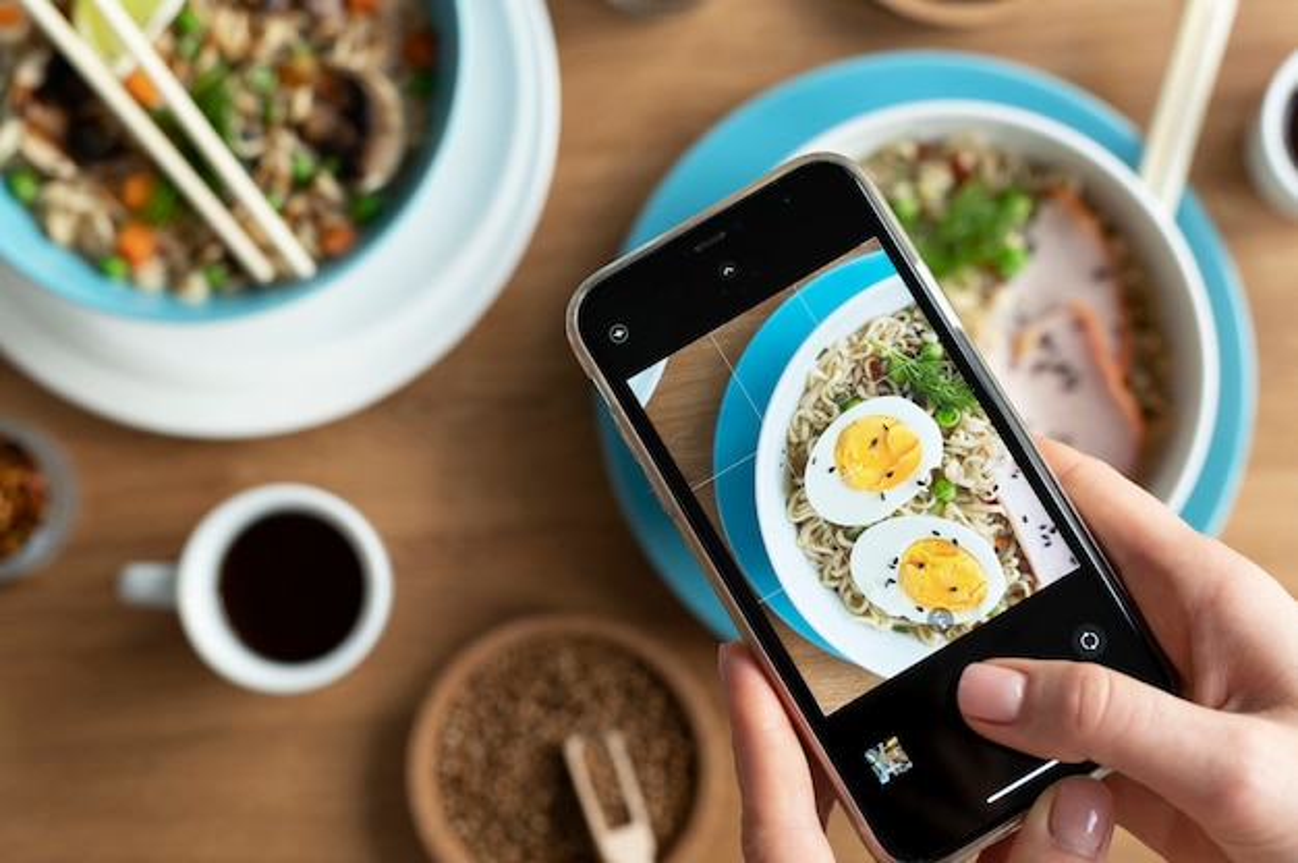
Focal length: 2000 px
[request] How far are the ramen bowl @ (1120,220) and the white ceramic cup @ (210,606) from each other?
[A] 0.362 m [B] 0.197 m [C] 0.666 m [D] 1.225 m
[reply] A
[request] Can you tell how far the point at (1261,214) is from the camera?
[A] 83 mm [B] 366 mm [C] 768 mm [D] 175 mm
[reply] C
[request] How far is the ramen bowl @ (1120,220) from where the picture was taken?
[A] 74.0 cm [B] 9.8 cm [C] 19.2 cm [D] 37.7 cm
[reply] A
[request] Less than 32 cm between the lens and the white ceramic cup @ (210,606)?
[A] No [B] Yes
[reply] A
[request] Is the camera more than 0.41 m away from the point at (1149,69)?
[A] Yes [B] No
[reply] A
